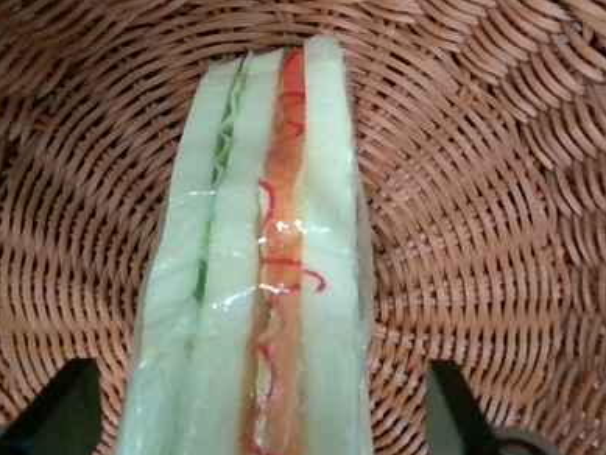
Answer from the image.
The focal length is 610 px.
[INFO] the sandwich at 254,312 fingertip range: 0.04 m.
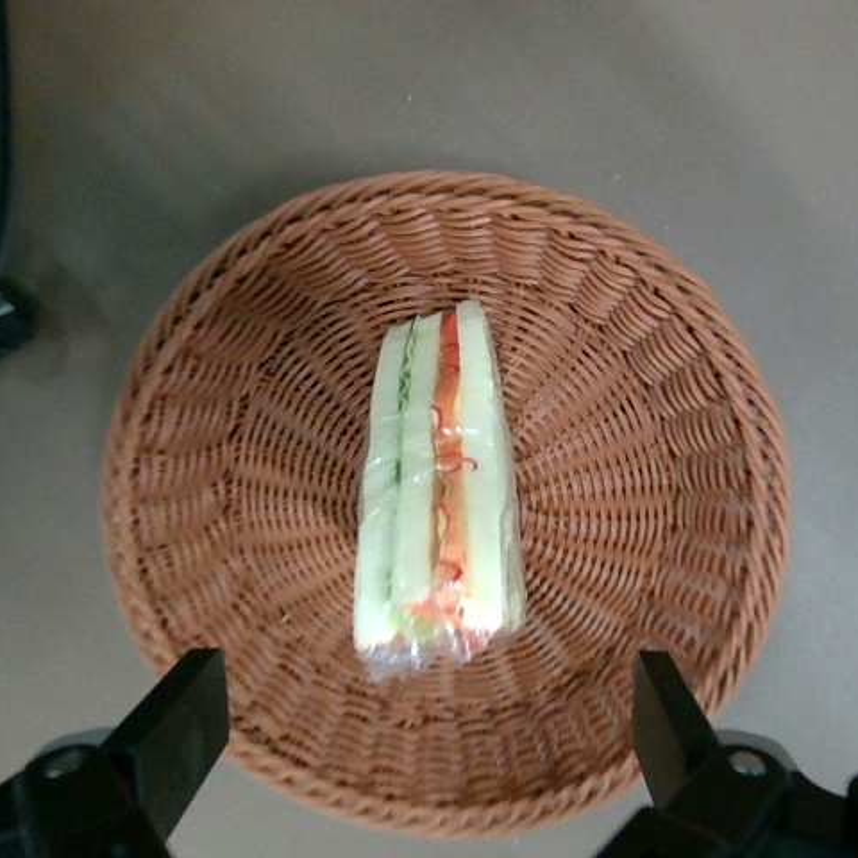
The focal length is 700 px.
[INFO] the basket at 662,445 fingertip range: 0.19 m.
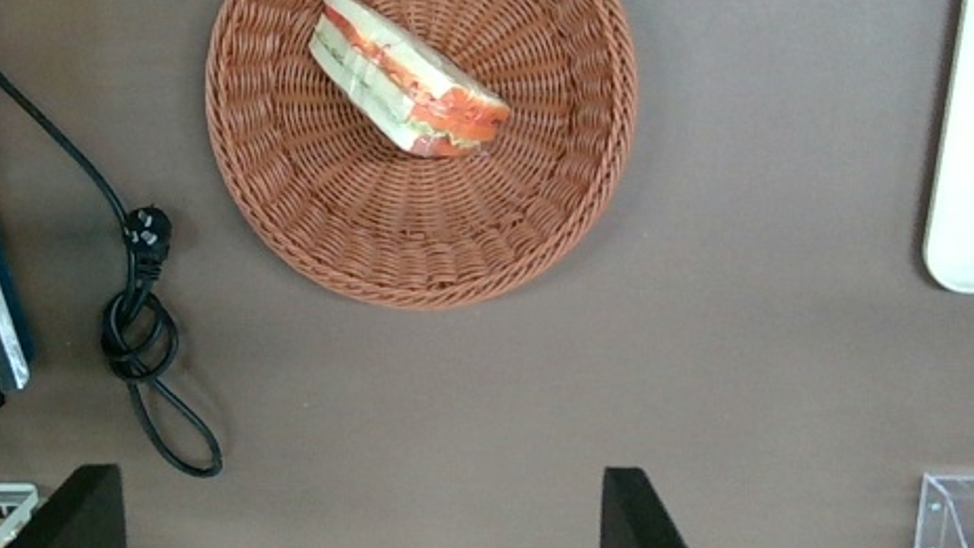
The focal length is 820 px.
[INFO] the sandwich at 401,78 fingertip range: 0.36 m.
